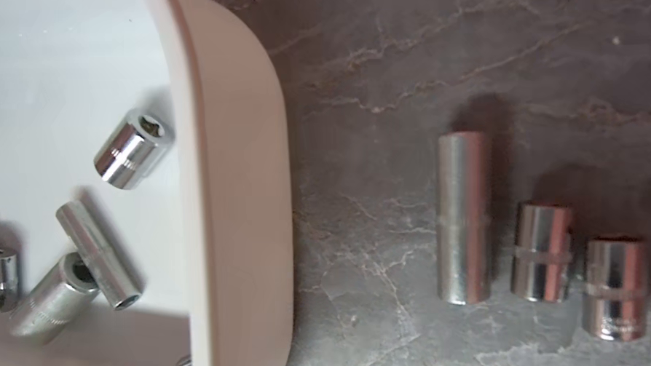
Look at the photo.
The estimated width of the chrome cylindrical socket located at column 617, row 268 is 0.016 m.
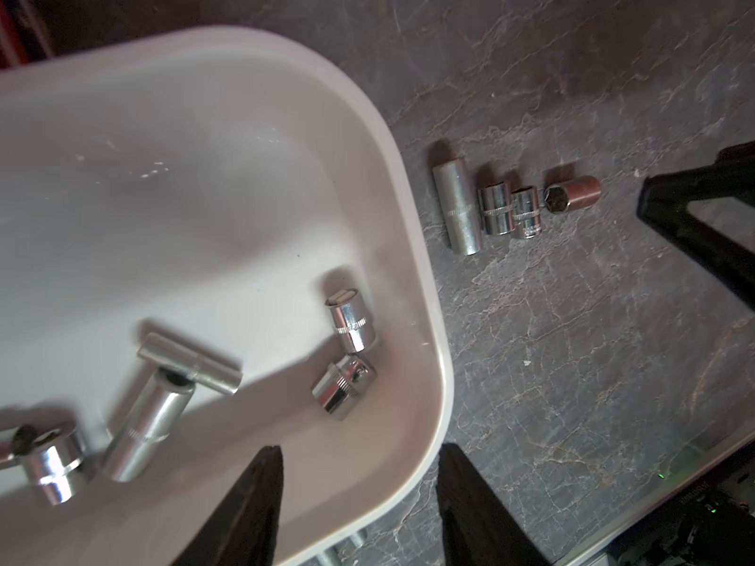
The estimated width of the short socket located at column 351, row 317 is 0.021 m.
